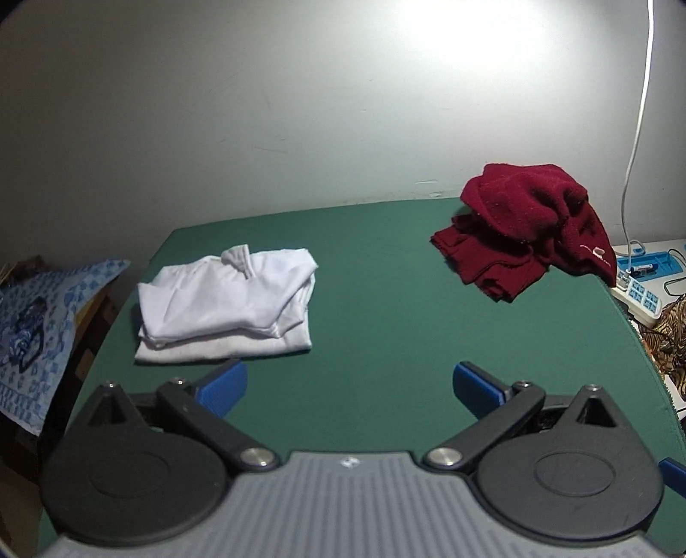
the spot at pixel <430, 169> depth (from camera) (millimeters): 560
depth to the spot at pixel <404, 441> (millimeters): 272
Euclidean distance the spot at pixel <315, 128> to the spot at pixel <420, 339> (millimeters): 397
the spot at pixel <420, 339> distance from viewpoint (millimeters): 357
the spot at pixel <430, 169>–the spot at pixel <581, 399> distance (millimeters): 554
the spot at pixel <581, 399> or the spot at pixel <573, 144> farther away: spot at pixel <573, 144>
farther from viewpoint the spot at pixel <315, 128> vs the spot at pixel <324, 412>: spot at pixel <315, 128>
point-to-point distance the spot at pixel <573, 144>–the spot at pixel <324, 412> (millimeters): 675
